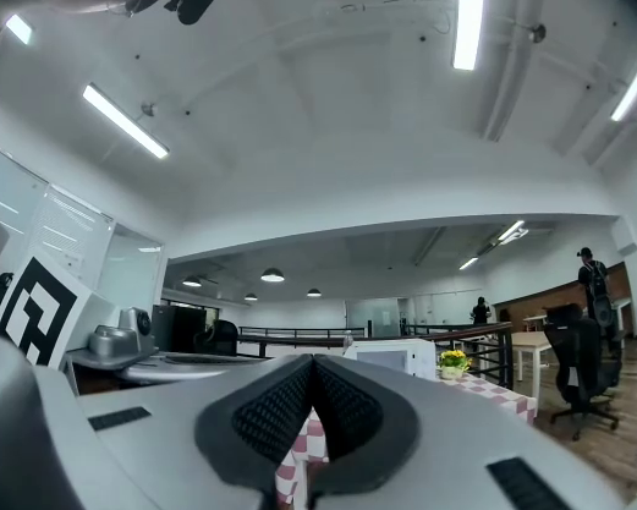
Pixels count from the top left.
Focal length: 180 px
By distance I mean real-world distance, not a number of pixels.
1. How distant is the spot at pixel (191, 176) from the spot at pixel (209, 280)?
3.34 m
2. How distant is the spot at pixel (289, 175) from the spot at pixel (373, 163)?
1.18 m
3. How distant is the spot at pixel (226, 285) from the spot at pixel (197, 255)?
2.95 m
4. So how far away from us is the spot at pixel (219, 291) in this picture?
5.20 m
